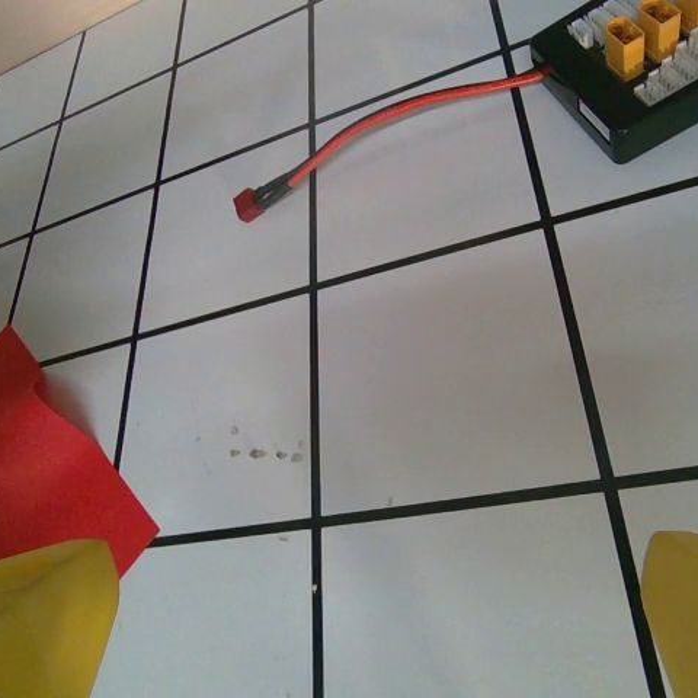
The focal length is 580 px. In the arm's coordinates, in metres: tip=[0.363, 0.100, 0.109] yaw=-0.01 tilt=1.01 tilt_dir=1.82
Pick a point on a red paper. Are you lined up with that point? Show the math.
Red paper: at (9, 480)
Spot straight below the gripper: (501, 610)
Gap right in the picture: about -0.230 m
Gap up in the picture: about 0.066 m
Picture right, in the arm's axes = (cos(yaw), sin(yaw)) = (cos(-0.01), sin(-0.01)) = (1.000, -0.010)
Picture up, in the arm's axes = (-sin(yaw), cos(yaw)) = (0.010, 1.000)
Move = gap right * picture right + gap up * picture up = -0.230 * (1.000, -0.010) + 0.066 * (0.010, 1.000) = (-0.229, 0.068) m
Goal = tip + move = (0.363, 0.100) + (-0.229, 0.068) = (0.134, 0.168) m
Distance to move = sqrt((-0.229)^2 + 0.068^2) = 0.239 m
Lined up (within 0.02 m)? 0.239 >= 0.02, so no
